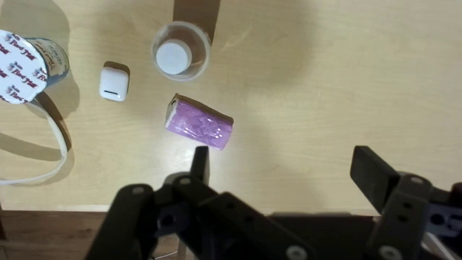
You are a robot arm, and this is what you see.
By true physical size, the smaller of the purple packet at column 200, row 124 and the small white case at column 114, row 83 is the small white case.
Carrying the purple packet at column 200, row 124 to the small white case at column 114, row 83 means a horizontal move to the left in the frame.
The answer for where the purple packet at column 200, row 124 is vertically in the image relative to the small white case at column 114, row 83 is down.
